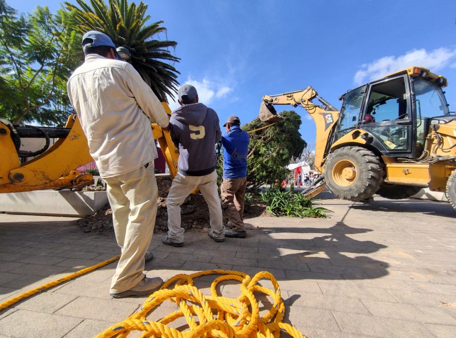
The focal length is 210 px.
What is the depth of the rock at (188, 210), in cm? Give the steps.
Edges: (180, 211), (195, 209)
Real size ≈ 27.0 cm
Size in the image = √((195 − 180)² + (211 − 209)²) = 15 px
Distance from the camera = focal length × real size ÷ size in the image = 210 × 27.0 ÷ 15 = 378.0 cm
